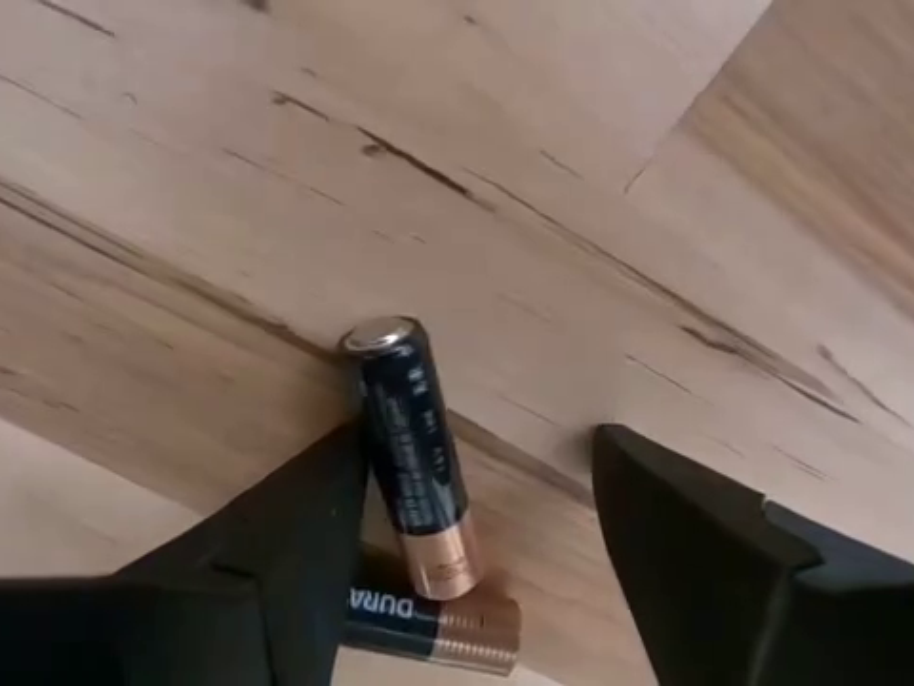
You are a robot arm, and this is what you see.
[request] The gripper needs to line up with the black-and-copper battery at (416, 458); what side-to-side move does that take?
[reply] left 1.2 cm
